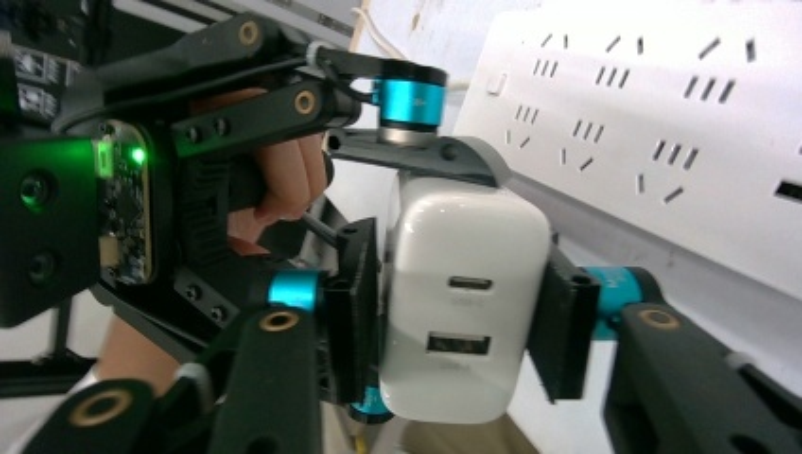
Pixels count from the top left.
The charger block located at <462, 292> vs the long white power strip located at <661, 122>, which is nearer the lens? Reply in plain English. Comparing how far the charger block located at <462, 292> and the long white power strip located at <661, 122> are from the camera, the nearer is the charger block.
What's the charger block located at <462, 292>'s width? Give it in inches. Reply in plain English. From the image, the width of the charger block located at <462, 292> is estimated at 1 in.
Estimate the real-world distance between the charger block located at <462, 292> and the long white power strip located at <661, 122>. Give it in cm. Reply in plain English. The estimated distance from the long white power strip located at <661, 122> to the charger block located at <462, 292> is 15 cm.
